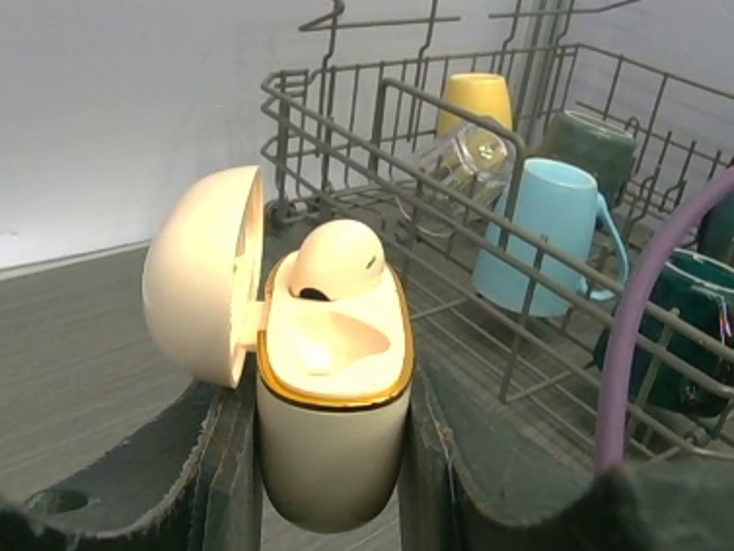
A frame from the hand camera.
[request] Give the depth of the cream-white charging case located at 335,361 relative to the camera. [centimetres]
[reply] Roughly 10.9 cm from the viewpoint.
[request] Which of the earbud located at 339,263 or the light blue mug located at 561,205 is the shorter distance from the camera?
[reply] Looks like the earbud.
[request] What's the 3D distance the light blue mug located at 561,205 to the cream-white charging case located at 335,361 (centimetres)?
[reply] It's about 47.3 cm.
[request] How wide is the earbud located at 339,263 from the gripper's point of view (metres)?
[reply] 0.015 m, roughly.
